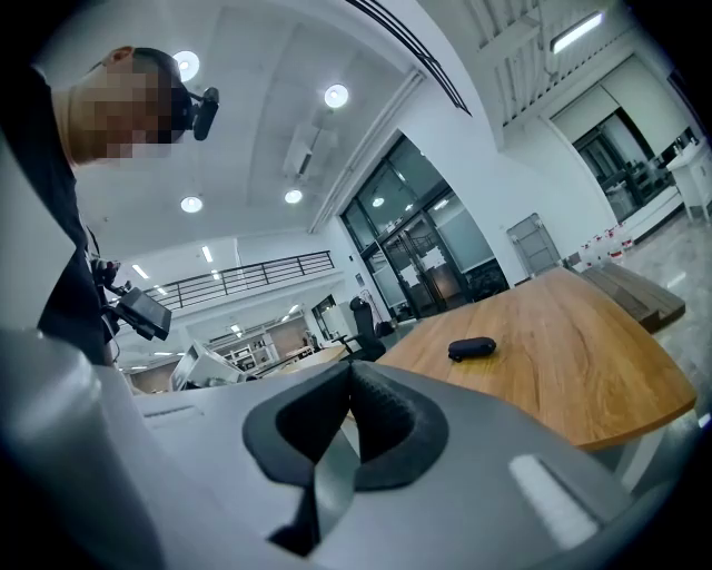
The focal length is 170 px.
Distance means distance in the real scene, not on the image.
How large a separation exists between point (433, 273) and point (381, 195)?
97.64 inches

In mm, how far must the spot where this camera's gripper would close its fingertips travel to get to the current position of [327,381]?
29

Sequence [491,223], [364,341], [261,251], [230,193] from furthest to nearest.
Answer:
[261,251], [230,193], [491,223], [364,341]

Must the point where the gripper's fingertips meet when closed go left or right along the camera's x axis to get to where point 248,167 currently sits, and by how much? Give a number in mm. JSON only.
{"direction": "left", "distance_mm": 2449}

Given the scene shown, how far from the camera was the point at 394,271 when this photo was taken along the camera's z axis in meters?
4.547

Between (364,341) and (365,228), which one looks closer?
(364,341)

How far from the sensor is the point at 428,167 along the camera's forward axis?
3124 millimetres

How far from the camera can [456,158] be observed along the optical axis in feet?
7.984

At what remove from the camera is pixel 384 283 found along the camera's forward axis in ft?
16.229

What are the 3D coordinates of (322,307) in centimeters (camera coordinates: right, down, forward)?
(-115.8, 104.3, 617.9)

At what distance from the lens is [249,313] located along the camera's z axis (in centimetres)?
407.6

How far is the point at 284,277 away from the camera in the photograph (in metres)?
4.605

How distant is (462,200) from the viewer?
2.671 meters

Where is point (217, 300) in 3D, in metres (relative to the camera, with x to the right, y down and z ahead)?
(-3.232, 0.478, 3.352)

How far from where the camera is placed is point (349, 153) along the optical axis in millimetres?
3718

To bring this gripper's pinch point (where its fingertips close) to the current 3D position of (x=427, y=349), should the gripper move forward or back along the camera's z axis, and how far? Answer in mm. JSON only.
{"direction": "forward", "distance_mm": 566}

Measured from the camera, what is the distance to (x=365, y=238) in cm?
505.4

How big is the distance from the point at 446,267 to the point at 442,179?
190.9 centimetres

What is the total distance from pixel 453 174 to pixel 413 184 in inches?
41.70

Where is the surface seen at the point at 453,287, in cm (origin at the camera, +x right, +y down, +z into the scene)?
(227.2, 17.5, 345.8)

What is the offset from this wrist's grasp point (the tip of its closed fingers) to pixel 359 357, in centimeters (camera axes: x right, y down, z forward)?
(8.7, 83.8, 170.6)

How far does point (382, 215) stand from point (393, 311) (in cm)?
280.1

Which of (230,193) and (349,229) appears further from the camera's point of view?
(349,229)

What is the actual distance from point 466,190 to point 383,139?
2298 millimetres

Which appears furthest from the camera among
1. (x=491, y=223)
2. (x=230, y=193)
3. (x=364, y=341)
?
(x=230, y=193)

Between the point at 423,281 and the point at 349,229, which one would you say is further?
the point at 349,229

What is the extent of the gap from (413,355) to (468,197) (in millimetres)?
3235
